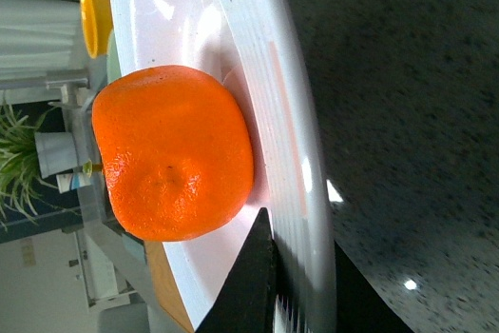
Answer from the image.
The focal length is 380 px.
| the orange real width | 5.3 centimeters |
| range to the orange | 13.3 centimeters |
